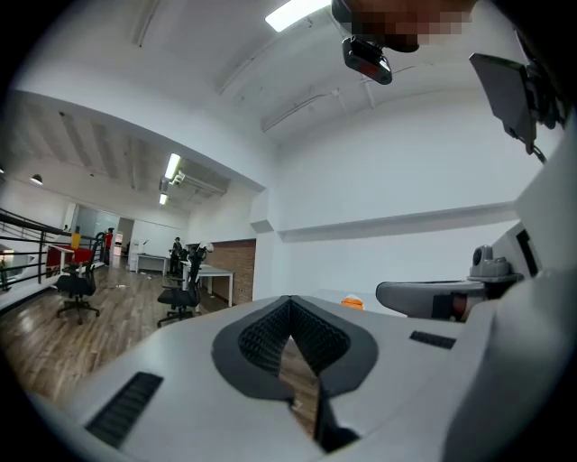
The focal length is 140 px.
Tell me: the spot at pixel (202, 239) or the spot at pixel (201, 155), which is nearer the camera? the spot at pixel (201, 155)
distance camera the spot at pixel (184, 168)
(in cm) Round it. 306 cm
How far does the spot at pixel (178, 288) lie from the point of view of this shot in cm? Round it. 139 cm
